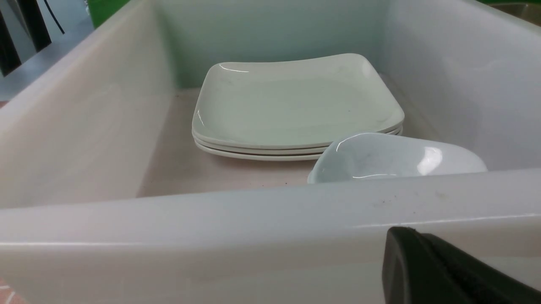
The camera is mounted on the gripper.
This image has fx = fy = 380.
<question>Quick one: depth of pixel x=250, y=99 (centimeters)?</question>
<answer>Around 50.8 centimeters.</answer>
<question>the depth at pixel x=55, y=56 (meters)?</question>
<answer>0.785 meters, roughly.</answer>
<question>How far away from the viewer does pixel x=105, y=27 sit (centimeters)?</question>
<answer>Maybe 39.0 centimeters.</answer>
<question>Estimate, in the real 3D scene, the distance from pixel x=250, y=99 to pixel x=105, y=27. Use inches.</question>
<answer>Close to 7.5 inches.</answer>
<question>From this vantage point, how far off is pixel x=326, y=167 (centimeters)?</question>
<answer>Somewhere near 31.5 centimeters.</answer>
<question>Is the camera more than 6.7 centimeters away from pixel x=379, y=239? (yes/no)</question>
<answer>Yes</answer>
